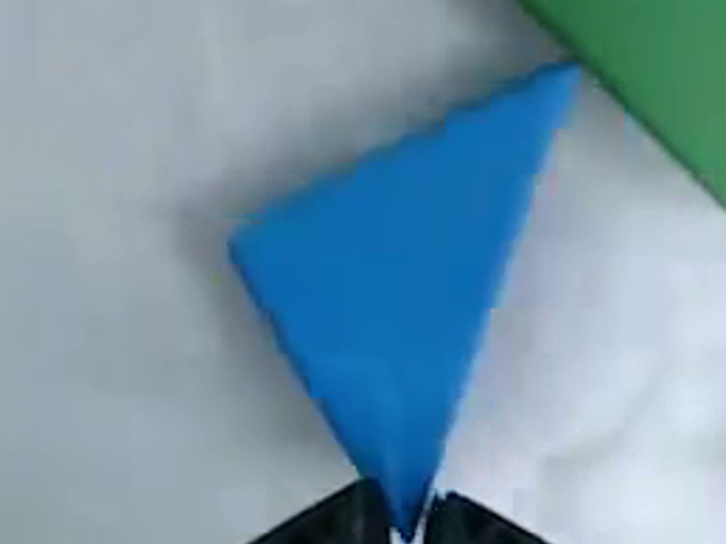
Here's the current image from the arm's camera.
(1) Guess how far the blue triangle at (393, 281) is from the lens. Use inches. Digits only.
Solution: 4.6
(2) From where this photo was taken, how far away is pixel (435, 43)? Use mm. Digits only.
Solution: 118
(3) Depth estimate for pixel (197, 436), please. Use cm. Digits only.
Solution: 13.1
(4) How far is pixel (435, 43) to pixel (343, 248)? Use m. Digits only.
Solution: 0.021
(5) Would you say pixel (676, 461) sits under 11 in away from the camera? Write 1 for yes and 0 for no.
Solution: 1
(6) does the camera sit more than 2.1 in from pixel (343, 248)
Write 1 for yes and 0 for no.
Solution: 1
